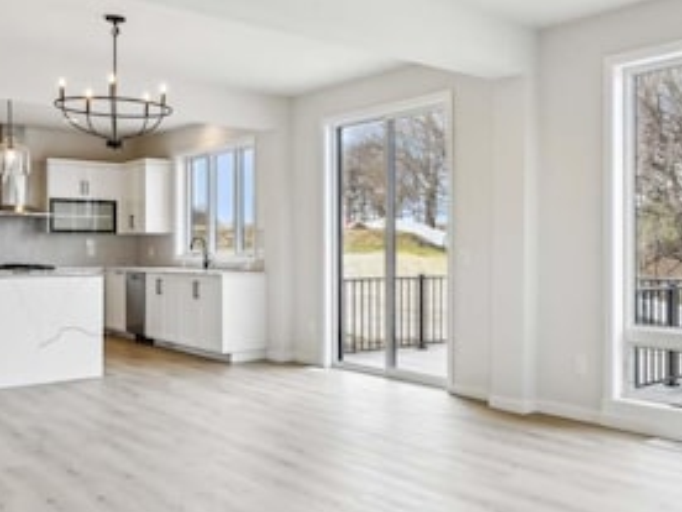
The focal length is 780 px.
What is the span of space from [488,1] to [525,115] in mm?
888

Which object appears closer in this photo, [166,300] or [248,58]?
[248,58]

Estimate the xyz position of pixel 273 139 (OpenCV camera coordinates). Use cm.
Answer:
(-66, -121, 826)

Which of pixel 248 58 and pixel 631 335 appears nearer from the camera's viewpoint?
pixel 631 335

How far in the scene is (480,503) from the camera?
11.4 ft

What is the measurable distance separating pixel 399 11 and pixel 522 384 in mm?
2650

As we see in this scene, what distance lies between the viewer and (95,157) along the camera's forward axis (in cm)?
1106

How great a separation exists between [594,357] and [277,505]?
2442 millimetres

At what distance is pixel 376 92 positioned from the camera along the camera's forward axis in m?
6.87

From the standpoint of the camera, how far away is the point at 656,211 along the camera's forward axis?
4.69 m

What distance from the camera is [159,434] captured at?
507 centimetres

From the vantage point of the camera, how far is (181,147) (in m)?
10.1

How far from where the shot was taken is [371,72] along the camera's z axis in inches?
270

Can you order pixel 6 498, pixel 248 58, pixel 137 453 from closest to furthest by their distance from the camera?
pixel 6 498 < pixel 137 453 < pixel 248 58

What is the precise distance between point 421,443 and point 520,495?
1.07 meters

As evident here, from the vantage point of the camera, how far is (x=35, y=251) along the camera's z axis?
10.8 metres

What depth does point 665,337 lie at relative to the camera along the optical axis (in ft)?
15.1

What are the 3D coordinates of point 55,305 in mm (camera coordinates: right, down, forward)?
(-2363, 416, 7081)

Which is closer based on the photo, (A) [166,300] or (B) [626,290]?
(B) [626,290]

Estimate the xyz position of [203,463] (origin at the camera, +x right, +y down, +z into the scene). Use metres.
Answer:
(-0.70, 1.11, 4.34)

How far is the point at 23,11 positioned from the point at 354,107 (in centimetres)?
288

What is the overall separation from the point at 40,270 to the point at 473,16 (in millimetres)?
4843

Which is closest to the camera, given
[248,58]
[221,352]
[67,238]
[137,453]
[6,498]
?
[6,498]
